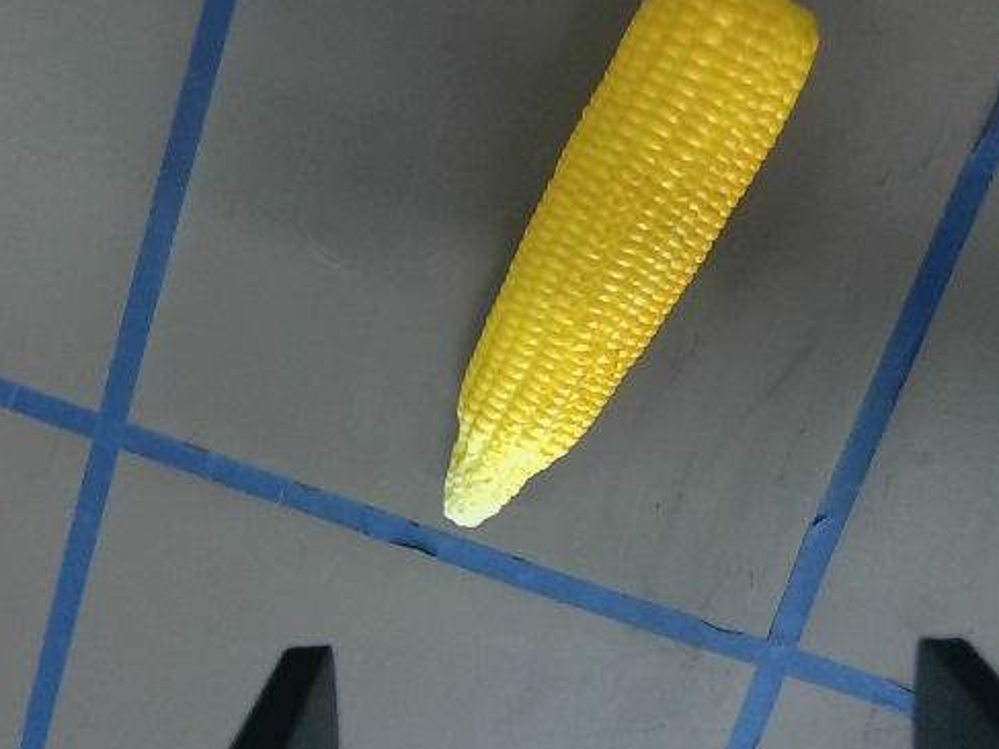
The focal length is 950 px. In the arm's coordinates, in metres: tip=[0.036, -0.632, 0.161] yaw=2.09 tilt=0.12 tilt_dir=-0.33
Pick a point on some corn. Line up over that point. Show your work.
Corn: at (682, 124)
Where the gripper would land: (622, 415)
Gap right in the image ≈ 0.016 m
Gap up in the image ≈ 0.092 m
Image right, in the arm's axes = (cos(yaw), sin(yaw)) = (cos(2.09), sin(2.09)) = (-0.496, 0.868)
Image up, in the arm's axes = (-sin(yaw), cos(yaw)) = (-0.868, -0.496)
Move = gap right * image right + gap up * image up = 0.016 * (-0.496, 0.868) + 0.092 * (-0.868, -0.496) = (-0.088, -0.032) m
New position = tip + move = (0.036, -0.632) + (-0.088, -0.032) = (-0.052, -0.664) m
Length of the move = sqrt((-0.088)^2 + (-0.032)^2) = 0.094 m
Lined up before moving (within 0.02 m)? 0.094 >= 0.02, so no
